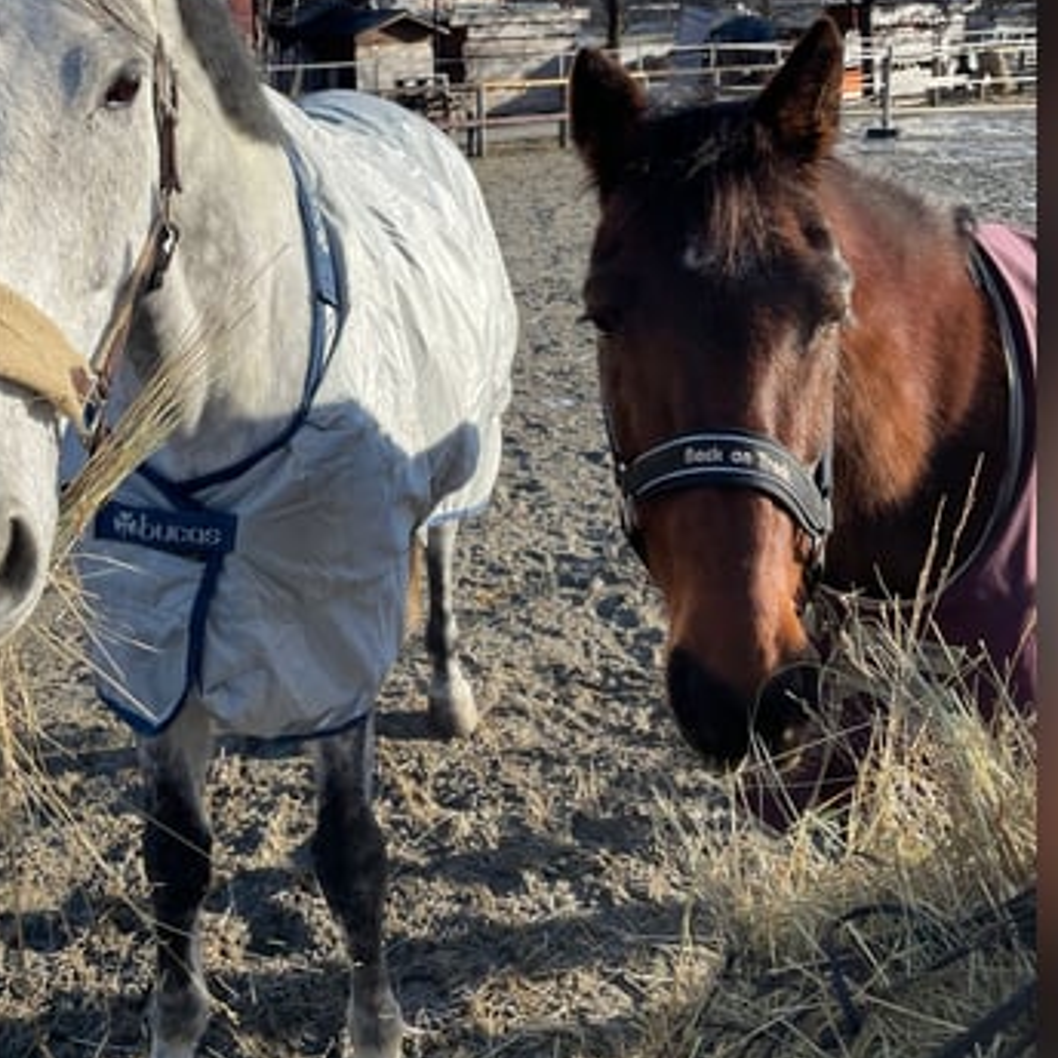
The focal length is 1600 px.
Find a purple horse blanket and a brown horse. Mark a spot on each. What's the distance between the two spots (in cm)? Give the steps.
Purple horse blanket: at (1013, 490), depth ~ 188.3 cm
Brown horse: at (807, 401), depth ~ 164.7 cm
Gap across the image ~ 33.0 cm
Depth gap = 188.3 - 164.7 = 23.6 cm
Straight-line distance = sqrt(gap across the image**2 + depth gap**2) = sqrt(33.0**2 + 23.6**2) = 40.6 cm
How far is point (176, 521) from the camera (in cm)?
181.3
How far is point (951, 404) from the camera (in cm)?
190.5
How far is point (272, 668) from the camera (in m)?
1.85
